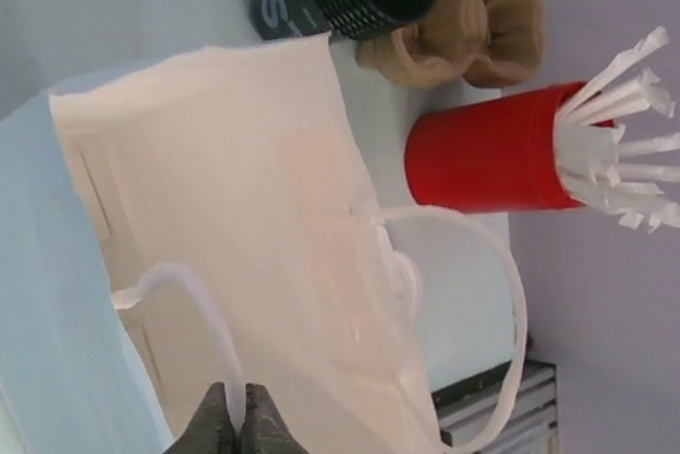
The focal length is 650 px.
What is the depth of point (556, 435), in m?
0.82
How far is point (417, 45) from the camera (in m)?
0.58
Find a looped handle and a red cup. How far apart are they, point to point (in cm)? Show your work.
Looped handle: at (417, 212), depth ≈ 61.7 cm
Red cup: at (478, 146), depth ≈ 57.0 cm
Offset in the image plane ≈ 6.6 cm
Depth offset = 61.7 - 57.0 = 4.7 cm
Distance = √(offset in the image plane² + depth offset²) = √(6.6² + 4.7²) = 8.1 cm
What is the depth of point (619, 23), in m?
0.66
